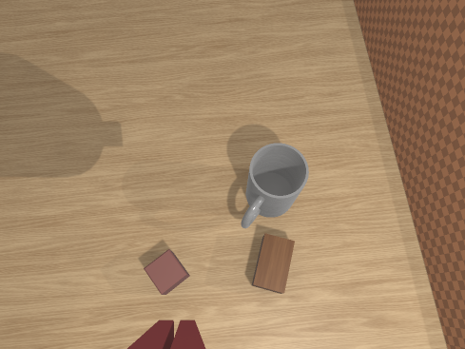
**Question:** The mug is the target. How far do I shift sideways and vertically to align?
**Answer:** right: 9.2 cm, up: 2.8 cm

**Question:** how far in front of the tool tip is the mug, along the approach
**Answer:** approx. 35.3 cm

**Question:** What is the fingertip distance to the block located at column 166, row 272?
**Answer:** approx. 28.3 cm

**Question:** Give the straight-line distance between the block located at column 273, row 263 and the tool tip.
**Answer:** approx. 29.2 cm

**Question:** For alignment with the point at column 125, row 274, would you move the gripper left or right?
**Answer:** left

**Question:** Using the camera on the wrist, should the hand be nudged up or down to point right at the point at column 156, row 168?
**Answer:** up

